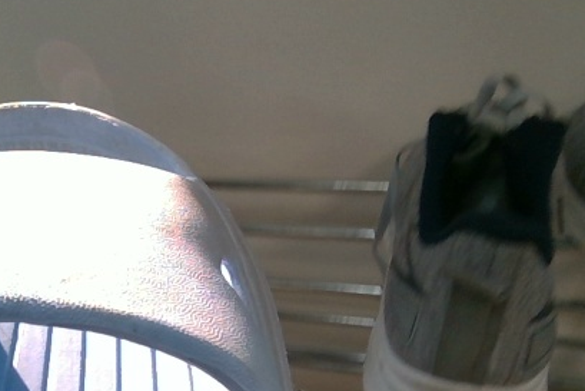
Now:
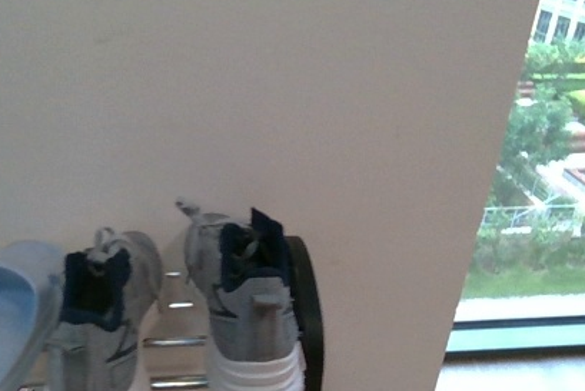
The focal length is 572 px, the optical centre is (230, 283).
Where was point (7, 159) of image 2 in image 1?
[136, 23]
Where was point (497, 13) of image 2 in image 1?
out of view
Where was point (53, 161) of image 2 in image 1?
[194, 23]
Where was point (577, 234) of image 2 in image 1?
out of view
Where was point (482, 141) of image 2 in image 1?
out of view
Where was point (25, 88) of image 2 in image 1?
out of view
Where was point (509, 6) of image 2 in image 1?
out of view
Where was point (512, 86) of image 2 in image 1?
out of view
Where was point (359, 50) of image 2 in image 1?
out of view
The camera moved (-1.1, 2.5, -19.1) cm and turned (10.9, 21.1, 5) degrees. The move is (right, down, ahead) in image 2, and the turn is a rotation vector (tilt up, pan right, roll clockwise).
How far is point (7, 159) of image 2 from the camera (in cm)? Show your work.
Match in image 1: (136, 23)
Lens distortion: small
Corrected for the turn = (136, 23) rotated by (-10.9, -21.1, -5) degrees = (-111, 138)
Disparity in x = -111 - 7 = -118 px
Pixels from centre = -111 - 230 = -341 px
Depth = (focal length * move right - pixels from centre * move ahead) / disparity = (572 * (-1.1) - (-341) * (-19.1)) / (-118) = (-629.2 - 6513.1) / (-118) = -7142.3 / (-118) = 60.5 cm
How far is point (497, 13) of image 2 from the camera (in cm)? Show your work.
Match in image 1: out of view, so can't triangulate
Estimated depth: about 54.6 cm
